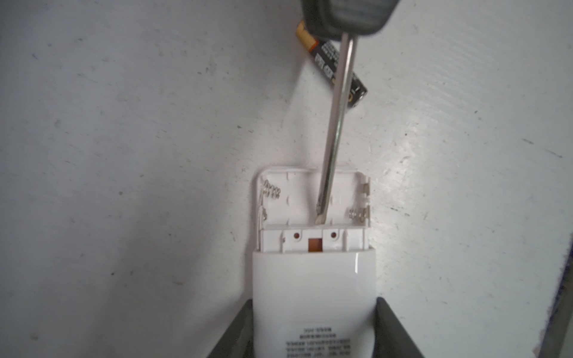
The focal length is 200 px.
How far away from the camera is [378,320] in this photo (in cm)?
8.5

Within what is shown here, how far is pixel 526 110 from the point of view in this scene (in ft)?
0.351

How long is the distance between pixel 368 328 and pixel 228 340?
0.049m

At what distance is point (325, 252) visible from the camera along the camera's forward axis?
0.278ft

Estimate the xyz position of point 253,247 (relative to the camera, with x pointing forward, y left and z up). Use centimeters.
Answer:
(9.9, 2.7, -2.4)

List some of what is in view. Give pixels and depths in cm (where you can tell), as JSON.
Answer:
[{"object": "white remote control", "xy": [312, 279], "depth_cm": 8.4}, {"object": "screwdriver", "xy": [338, 124]}, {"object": "white table", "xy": [124, 155], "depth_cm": 9.5}]

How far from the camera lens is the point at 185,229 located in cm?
9.7

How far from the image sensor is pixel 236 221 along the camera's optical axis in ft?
0.323

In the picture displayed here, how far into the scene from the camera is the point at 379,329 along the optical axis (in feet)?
0.269

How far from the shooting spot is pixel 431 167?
10.4 centimetres

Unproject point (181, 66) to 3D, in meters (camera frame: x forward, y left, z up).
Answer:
(0.097, 0.062, 0.059)

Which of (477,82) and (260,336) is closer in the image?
(260,336)

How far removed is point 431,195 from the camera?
0.104 metres

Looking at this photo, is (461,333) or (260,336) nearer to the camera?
(260,336)

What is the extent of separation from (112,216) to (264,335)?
0.087 meters

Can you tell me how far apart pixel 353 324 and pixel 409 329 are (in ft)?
0.131

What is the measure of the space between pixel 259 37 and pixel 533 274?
183mm
